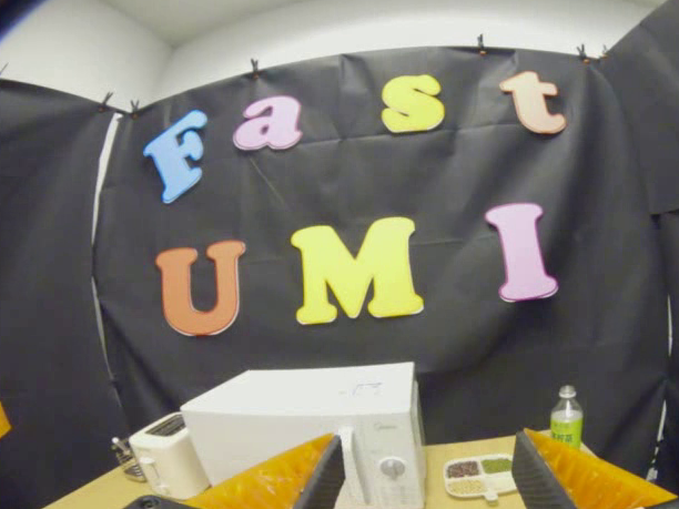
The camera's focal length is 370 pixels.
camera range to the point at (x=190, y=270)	100.8 cm
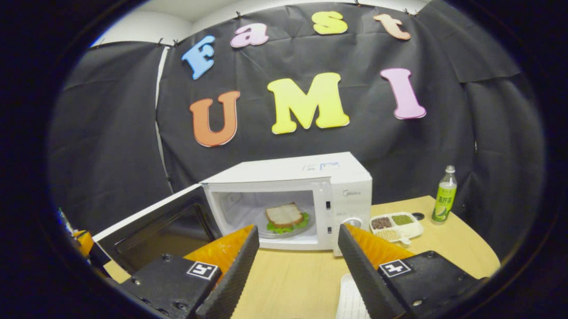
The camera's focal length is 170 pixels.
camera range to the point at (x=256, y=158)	79.4 cm
